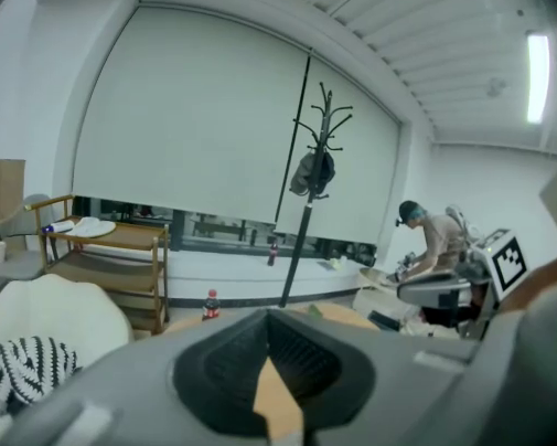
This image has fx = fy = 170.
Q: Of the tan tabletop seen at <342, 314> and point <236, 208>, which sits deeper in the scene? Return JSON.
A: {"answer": "point <236, 208>"}
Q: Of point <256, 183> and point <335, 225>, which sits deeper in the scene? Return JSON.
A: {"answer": "point <335, 225>"}
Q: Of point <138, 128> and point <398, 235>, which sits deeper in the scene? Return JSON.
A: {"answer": "point <398, 235>"}
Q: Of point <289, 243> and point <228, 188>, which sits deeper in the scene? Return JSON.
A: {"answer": "point <289, 243>"}
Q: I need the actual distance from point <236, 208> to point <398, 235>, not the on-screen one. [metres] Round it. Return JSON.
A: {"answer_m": 2.3}
